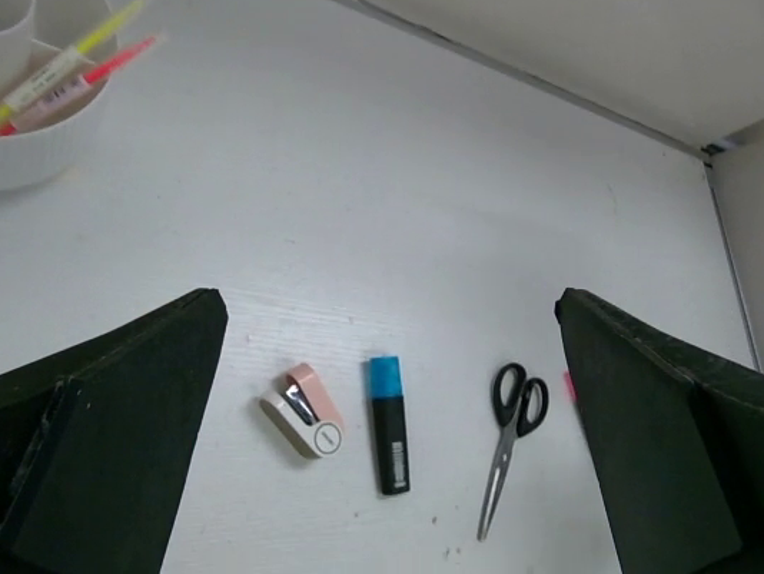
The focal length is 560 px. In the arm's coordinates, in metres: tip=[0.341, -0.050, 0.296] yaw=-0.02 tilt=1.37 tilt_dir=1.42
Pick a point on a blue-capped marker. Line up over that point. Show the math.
Blue-capped marker: at (388, 410)
Going straight down, the gripper lands at: (173, 421)
Error right in the picture ≈ 0.157 m
Error up in the picture ≈ 0.018 m
Picture right, in the arm's axes = (cos(yaw), sin(yaw)) = (cos(-0.02), sin(-0.02)) = (1.000, -0.020)
Picture up, in the arm's axes = (-sin(yaw), cos(yaw)) = (0.020, 1.000)
Move = error right · picture right + error up · picture up = 0.157 · (1.000, -0.020) + 0.018 · (0.020, 1.000) = (0.157, 0.015) m
Target = tip + move = (0.341, -0.050) + (0.157, 0.015) = (0.498, -0.035) m
Distance to move = √(0.157² + 0.015²) = 0.158 m
Lined up before moving (within 0.02 m)? 0.158 ≥ 0.02, so no
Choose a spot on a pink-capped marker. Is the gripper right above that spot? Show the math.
Pink-capped marker: at (80, 86)
Going straight down, the gripper lands at: (173, 421)
Error right in the picture ≈ -0.098 m
Error up in the picture ≈ 0.163 m
Picture right, in the arm's axes = (cos(yaw), sin(yaw)) = (cos(-0.02), sin(-0.02)) = (1.000, -0.020)
Picture up, in the arm's axes = (-sin(yaw), cos(yaw)) = (0.020, 1.000)
Move = error right · picture right + error up · picture up = -0.098 · (1.000, -0.020) + 0.163 · (0.020, 1.000) = (-0.095, 0.165) m
Target = tip + move = (0.341, -0.050) + (-0.095, 0.165) = (0.246, 0.115) m
Distance to move = √((-0.095)² + 0.165²) = 0.190 m
Lined up (within 0.02 m)? 0.190 ≥ 0.02, so no
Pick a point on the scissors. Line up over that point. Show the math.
Scissors: at (515, 410)
Going straight down, the gripper lands at: (173, 421)
Error right in the picture ≈ 0.298 m
Error up in the picture ≈ 0.029 m
Picture right, in the arm's axes = (cos(yaw), sin(yaw)) = (cos(-0.02), sin(-0.02)) = (1.000, -0.020)
Picture up, in the arm's axes = (-sin(yaw), cos(yaw)) = (0.020, 1.000)
Move = error right · picture right + error up · picture up = 0.298 · (1.000, -0.020) + 0.029 · (0.020, 1.000) = (0.299, 0.023) m
Target = tip + move = (0.341, -0.050) + (0.299, 0.023) = (0.640, -0.027) m
Distance to move = √(0.299² + 0.023²) = 0.300 m
Lined up before moving (within 0.02 m)? 0.300 ≥ 0.02, so no
